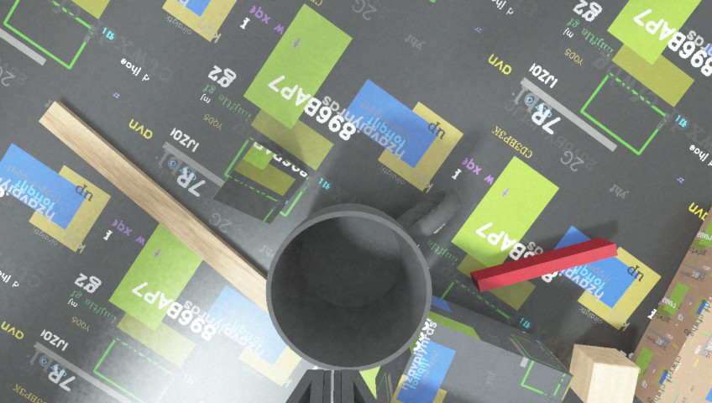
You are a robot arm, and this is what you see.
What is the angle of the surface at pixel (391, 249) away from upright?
roughly 90°
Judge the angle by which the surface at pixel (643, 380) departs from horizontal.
roughly 90°
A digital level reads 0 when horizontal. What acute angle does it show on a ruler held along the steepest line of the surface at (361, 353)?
roughly 89°
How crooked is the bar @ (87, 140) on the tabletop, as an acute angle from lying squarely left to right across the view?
roughly 42°
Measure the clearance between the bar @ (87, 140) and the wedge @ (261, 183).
roughly 2.8 centimetres
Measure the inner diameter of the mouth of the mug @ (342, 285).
roughly 8.2 centimetres
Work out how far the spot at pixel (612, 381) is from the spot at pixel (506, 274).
roughly 9.7 centimetres
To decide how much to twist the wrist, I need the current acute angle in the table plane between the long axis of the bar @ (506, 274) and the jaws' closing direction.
roughly 17°
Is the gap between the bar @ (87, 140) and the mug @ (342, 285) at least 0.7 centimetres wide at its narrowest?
yes
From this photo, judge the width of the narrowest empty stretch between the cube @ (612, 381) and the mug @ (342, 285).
roughly 12.8 centimetres
